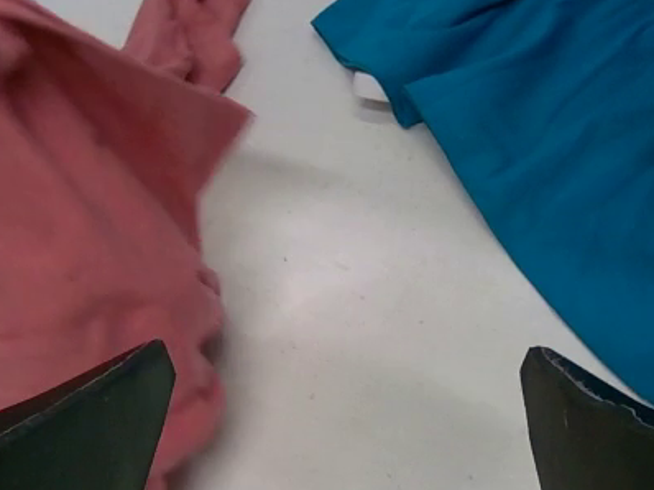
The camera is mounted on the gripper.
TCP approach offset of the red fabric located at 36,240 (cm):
10.0
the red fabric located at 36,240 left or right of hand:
left
